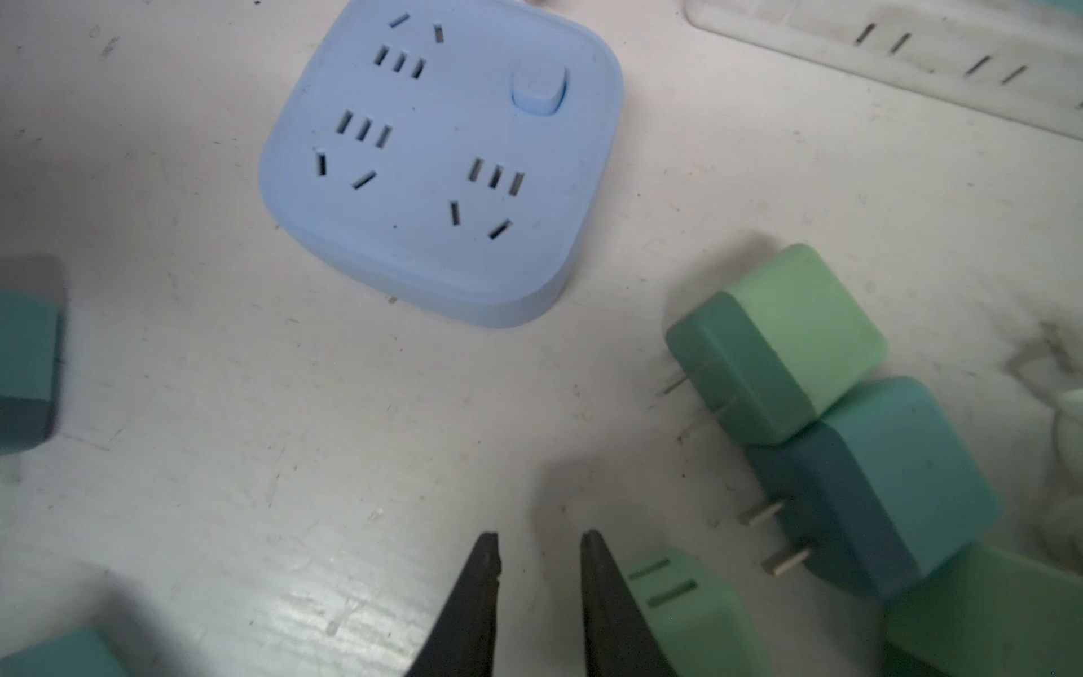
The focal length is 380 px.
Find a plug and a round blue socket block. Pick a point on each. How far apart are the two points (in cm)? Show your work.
Plug: at (877, 489), depth ≈ 9.7 cm
Round blue socket block: at (539, 80), depth ≈ 11.5 cm
Difference in the image plane ≈ 13.9 cm
Depth difference = 11.5 - 9.7 = 1.8 cm
Total distance = √(difference in the image plane² + depth difference²) = √(13.9² + 1.8²) = 14.0 cm
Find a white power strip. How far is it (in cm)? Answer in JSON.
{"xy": [990, 57], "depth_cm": 13.8}
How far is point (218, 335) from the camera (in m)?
0.129
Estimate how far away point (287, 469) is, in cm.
12.0
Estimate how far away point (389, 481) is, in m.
0.120
